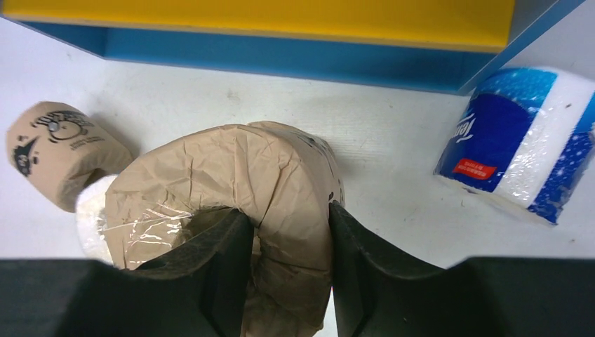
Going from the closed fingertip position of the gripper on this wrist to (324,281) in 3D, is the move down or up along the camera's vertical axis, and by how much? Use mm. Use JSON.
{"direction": "down", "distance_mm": 26}

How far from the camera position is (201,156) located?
12.4cm

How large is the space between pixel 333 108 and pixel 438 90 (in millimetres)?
121

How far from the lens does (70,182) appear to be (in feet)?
1.202

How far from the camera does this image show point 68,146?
36.8 centimetres

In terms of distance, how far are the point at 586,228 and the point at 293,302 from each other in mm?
364

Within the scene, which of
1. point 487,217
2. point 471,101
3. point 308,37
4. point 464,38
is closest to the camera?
point 464,38

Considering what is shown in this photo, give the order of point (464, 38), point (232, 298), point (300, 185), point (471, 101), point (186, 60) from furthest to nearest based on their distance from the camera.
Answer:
1. point (186, 60)
2. point (471, 101)
3. point (464, 38)
4. point (300, 185)
5. point (232, 298)

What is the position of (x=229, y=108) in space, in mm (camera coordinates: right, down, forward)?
(-90, -81, 415)

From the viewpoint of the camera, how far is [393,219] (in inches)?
14.27

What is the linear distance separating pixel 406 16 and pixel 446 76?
0.145 metres

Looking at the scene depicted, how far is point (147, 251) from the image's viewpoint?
0.127 metres

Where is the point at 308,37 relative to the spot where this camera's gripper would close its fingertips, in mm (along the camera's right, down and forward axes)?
(14, -126, 102)

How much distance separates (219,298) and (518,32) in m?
0.236

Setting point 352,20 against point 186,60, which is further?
point 186,60

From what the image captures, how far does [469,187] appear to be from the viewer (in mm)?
263

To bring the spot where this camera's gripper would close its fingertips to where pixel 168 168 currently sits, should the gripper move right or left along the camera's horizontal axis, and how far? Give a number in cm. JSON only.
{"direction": "left", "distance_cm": 4.9}

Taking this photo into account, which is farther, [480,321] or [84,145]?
[84,145]

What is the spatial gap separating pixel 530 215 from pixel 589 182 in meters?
0.129

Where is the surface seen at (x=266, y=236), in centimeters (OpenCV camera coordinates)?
(-1.1, 2.7, 11.9)

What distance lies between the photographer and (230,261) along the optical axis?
0.089 meters

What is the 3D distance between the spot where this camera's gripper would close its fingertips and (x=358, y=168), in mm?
238

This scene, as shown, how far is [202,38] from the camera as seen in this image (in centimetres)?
41.6

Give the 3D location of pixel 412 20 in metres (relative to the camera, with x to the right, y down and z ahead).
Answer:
(0.087, -0.109, 0.224)

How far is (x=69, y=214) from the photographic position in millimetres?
481

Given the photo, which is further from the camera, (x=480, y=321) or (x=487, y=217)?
(x=487, y=217)

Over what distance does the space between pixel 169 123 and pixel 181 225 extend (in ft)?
1.155
